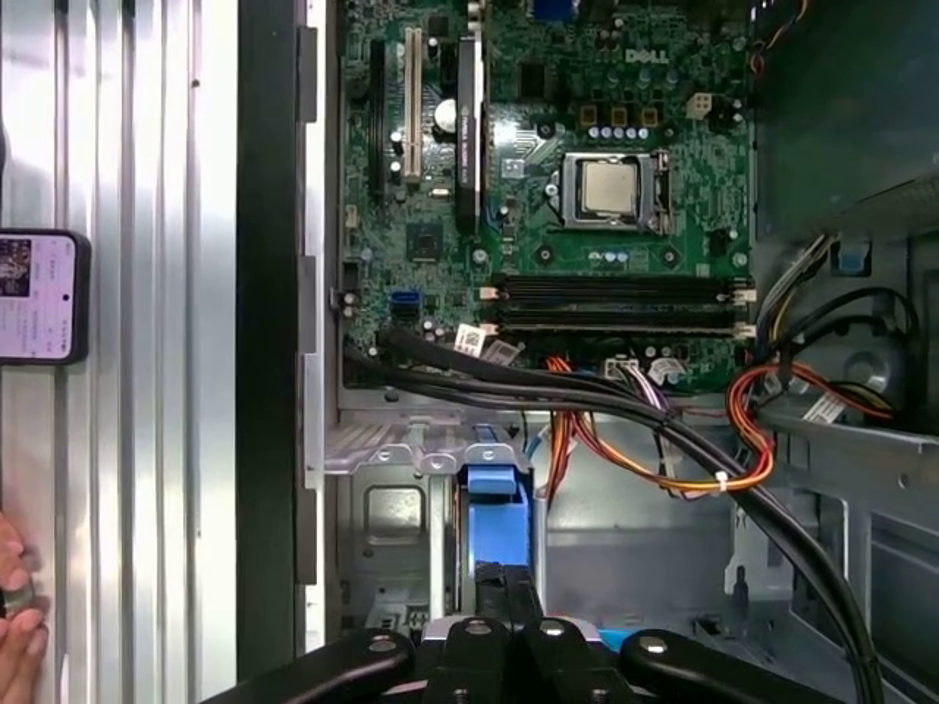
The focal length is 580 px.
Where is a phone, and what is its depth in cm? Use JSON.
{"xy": [44, 263], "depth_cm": 33.7}
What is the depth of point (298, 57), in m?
0.187
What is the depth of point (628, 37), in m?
0.346
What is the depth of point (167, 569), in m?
0.354
